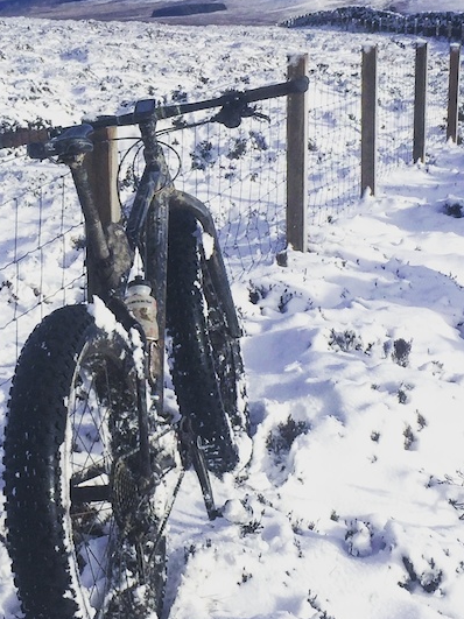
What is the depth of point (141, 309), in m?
3.090
